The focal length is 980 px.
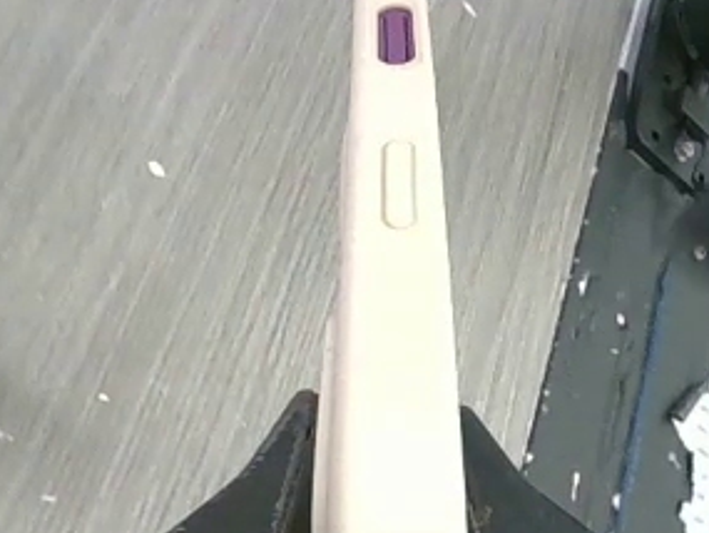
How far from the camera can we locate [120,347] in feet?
1.032

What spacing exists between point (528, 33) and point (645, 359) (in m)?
0.167

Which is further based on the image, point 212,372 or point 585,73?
point 585,73

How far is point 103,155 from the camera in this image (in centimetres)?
32.7

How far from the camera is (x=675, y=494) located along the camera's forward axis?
45.0cm

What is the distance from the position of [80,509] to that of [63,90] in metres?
0.134

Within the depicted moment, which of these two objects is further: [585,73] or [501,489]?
[585,73]

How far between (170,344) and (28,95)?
91 mm

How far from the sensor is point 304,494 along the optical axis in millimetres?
102

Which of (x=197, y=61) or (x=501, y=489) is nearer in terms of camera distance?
(x=501, y=489)

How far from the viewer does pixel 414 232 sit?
4.02 inches

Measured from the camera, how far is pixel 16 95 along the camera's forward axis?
31.5cm

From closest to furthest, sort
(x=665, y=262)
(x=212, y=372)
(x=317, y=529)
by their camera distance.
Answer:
1. (x=317, y=529)
2. (x=212, y=372)
3. (x=665, y=262)

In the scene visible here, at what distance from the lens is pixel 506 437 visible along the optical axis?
401mm

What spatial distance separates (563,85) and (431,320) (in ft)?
1.336

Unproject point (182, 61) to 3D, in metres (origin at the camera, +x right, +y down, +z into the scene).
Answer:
(-0.061, -0.073, 0.353)

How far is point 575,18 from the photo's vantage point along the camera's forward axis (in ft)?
1.633

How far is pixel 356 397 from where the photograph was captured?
8.7 cm

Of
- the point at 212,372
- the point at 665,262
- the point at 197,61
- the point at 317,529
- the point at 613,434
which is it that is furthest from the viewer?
the point at 665,262

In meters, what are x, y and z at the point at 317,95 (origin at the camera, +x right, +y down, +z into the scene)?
(-0.014, -0.066, 0.386)

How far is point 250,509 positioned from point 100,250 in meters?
0.235

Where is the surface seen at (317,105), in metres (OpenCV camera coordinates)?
(-0.014, -0.062, 0.385)

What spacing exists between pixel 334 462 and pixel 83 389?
9.29 inches
